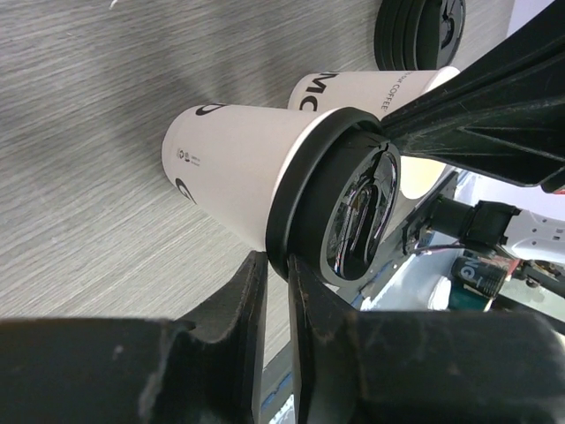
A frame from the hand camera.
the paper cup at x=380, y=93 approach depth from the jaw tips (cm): 12
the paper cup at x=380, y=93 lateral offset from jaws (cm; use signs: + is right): +7
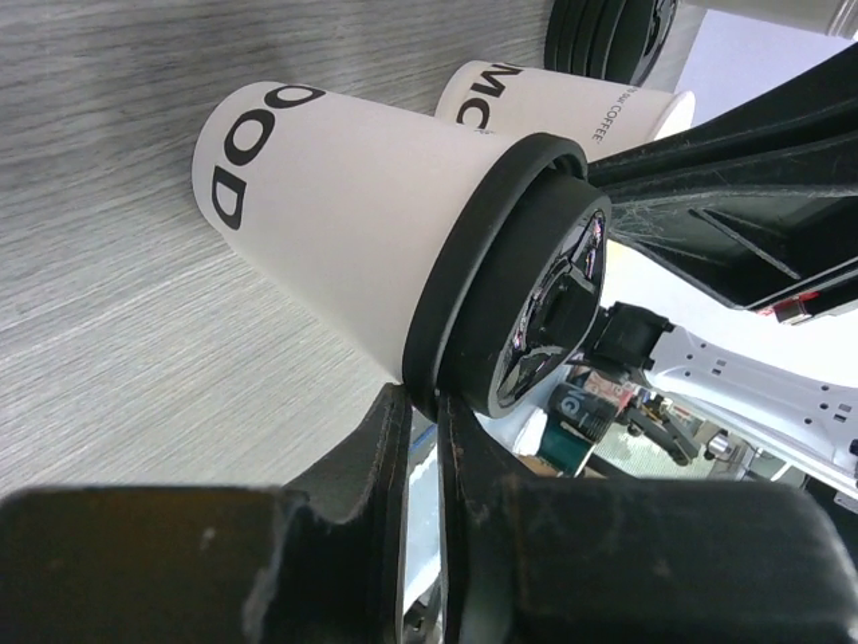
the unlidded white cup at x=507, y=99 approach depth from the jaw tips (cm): 16
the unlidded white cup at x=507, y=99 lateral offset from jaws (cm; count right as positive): +4
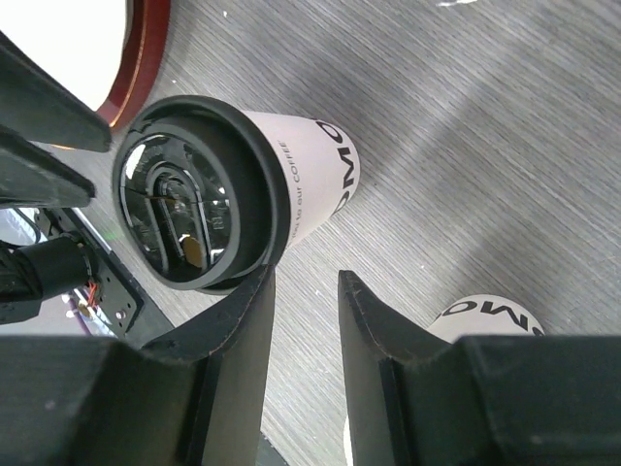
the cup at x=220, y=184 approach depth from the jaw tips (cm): 2
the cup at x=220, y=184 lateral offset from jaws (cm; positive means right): -3
